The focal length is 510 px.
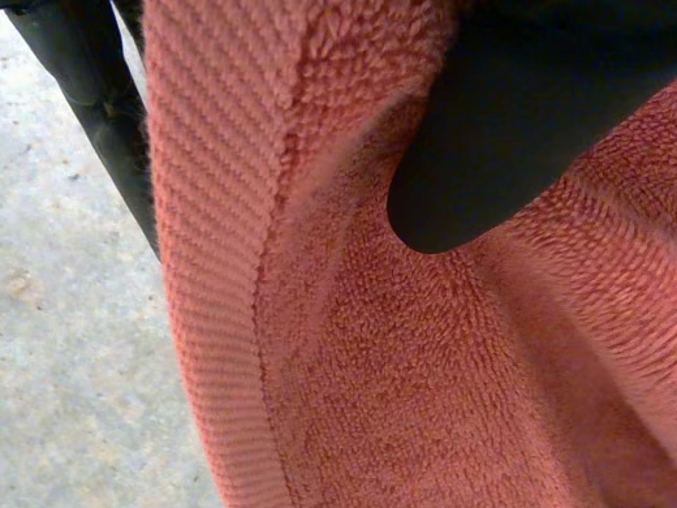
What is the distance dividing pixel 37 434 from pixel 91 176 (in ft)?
1.001

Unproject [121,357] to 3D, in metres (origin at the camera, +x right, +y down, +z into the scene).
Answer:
(-0.260, 0.124, 0.600)

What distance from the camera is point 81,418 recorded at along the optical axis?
22.70 inches

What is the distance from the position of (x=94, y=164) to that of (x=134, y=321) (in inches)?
7.75

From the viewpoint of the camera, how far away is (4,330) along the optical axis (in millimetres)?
558

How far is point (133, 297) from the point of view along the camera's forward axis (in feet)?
2.012

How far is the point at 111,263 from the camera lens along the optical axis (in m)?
0.608

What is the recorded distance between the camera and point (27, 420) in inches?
21.90

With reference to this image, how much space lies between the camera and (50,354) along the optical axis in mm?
572

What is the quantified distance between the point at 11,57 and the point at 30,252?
233mm

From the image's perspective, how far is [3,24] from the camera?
59.1 cm

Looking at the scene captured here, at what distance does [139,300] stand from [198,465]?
0.712 ft

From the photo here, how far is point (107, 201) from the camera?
615 millimetres

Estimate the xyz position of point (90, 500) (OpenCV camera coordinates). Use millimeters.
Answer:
(-285, 284, 570)

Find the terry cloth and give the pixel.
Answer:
[426,391]
